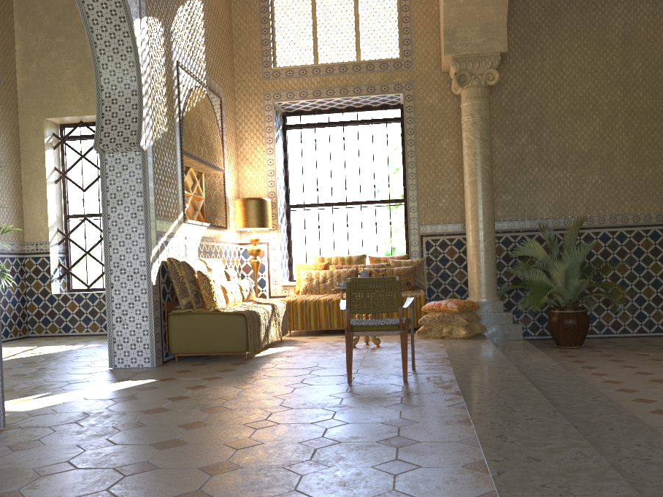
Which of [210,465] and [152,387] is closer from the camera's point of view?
[210,465]

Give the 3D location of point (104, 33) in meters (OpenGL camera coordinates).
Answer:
(-3.18, 2.99, -9.21)

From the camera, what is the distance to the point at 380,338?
11617mm

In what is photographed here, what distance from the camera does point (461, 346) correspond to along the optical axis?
10186 mm

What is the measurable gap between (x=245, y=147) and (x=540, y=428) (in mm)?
10519

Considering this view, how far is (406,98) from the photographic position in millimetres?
13864

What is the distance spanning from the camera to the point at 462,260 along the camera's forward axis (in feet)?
44.7

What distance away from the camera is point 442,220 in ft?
45.0

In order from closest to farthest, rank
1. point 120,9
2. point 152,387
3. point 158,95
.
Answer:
point 152,387 → point 120,9 → point 158,95

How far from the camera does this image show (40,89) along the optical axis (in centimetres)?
1493

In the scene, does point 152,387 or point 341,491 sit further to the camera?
point 152,387

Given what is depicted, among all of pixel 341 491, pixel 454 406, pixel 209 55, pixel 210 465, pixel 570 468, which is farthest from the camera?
pixel 209 55

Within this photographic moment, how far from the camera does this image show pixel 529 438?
4.76 m

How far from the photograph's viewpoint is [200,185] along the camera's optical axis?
12.7 m

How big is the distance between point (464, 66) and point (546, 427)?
9.15m

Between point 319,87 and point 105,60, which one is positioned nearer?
point 105,60

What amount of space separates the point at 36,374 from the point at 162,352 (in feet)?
5.64

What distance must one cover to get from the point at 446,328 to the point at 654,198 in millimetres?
5535

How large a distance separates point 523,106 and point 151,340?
8.94 meters

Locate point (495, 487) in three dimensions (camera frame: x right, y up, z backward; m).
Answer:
(0.97, -1.42, -3.76)

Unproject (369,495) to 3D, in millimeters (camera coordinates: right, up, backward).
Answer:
(220, -1447, -3721)

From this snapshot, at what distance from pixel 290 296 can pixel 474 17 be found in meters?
6.49

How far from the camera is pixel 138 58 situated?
364 inches
